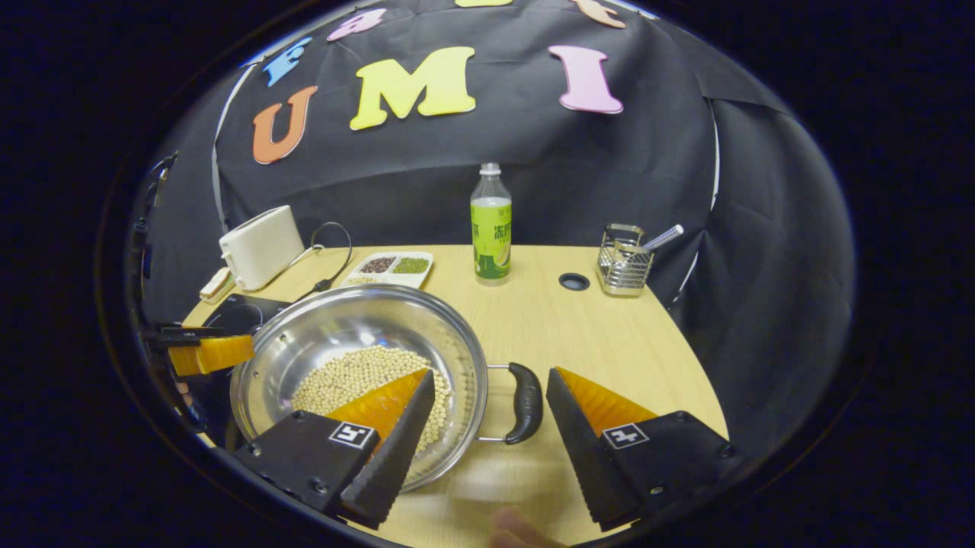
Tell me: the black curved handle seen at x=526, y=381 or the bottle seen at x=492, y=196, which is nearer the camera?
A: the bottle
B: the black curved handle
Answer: B
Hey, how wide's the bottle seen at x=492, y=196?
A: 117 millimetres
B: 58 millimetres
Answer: B
